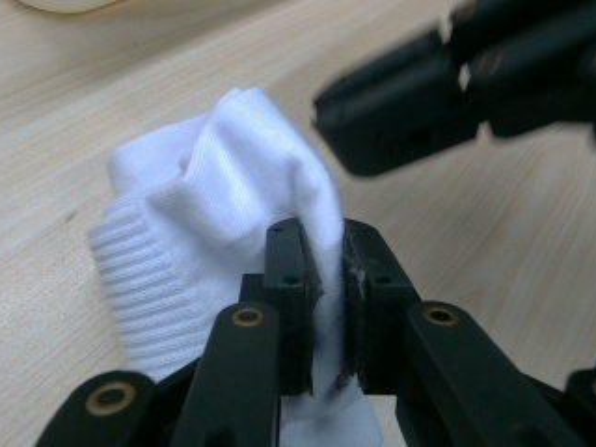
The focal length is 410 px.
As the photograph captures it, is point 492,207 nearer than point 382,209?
No

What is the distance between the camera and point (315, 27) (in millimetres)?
205

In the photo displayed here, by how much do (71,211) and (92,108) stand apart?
42mm

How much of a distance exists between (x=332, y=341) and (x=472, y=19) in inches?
3.42

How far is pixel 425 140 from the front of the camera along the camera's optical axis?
0.111m

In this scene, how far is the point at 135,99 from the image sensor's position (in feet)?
0.511

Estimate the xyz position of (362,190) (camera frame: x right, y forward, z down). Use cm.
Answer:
(2.8, 17.7, -1.4)

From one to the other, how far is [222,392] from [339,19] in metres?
0.208

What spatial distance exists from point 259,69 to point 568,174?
0.596 ft

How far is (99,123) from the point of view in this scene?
0.484ft

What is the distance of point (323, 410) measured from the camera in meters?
0.088

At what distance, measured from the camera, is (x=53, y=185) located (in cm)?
13.4

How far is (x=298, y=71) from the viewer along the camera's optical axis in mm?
190

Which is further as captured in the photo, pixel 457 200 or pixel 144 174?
pixel 457 200

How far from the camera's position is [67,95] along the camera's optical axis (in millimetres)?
147

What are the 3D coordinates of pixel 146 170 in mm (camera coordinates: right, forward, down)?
(-35, 93, -12)

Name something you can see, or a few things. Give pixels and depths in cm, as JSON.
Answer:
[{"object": "white sock", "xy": [218, 231], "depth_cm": 9.1}]

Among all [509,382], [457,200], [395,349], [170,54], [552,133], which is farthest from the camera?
[552,133]
